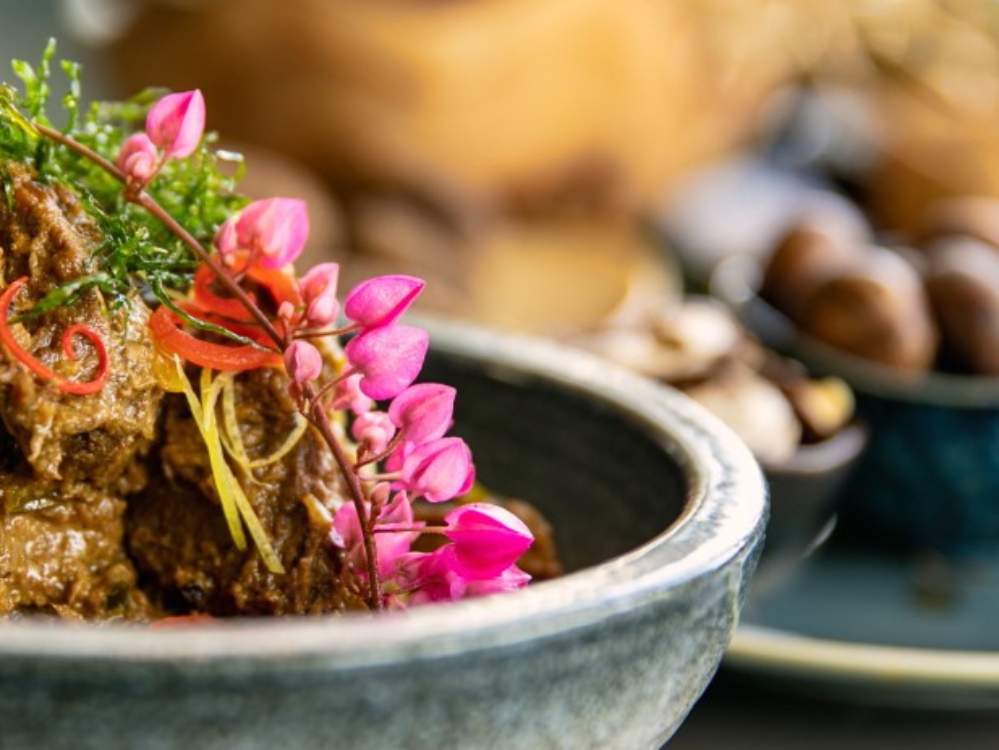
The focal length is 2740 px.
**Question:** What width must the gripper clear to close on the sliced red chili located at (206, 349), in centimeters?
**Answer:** 0.3 centimeters

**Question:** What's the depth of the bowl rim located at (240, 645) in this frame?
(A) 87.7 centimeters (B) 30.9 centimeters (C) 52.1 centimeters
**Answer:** (B) 30.9 centimeters

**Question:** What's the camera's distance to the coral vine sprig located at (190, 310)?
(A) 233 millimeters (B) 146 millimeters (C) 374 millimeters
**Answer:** (C) 374 millimeters

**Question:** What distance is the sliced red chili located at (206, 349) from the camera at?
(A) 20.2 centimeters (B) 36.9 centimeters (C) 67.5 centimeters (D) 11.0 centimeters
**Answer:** (B) 36.9 centimeters

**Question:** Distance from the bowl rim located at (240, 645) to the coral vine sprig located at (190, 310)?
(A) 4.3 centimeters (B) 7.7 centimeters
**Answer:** (B) 7.7 centimeters

